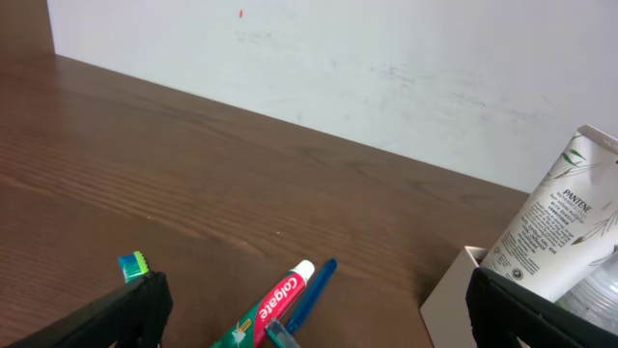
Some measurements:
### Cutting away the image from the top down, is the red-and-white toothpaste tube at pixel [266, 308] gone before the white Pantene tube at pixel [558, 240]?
No.

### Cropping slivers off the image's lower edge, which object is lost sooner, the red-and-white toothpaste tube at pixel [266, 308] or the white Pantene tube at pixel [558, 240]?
The red-and-white toothpaste tube.

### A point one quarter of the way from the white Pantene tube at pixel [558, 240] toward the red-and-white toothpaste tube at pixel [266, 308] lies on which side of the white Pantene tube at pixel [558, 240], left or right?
Left.

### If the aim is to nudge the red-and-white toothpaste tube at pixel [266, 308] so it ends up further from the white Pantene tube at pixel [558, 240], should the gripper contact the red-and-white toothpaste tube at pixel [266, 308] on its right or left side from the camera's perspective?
Right.

